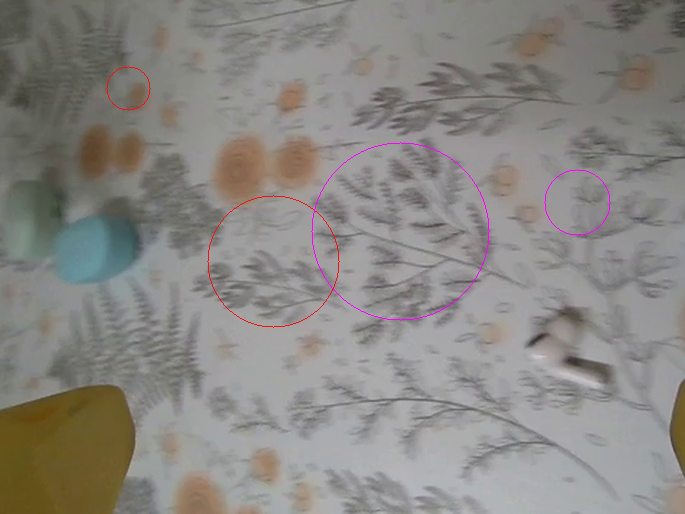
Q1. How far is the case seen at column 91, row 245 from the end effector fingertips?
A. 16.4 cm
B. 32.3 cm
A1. B.

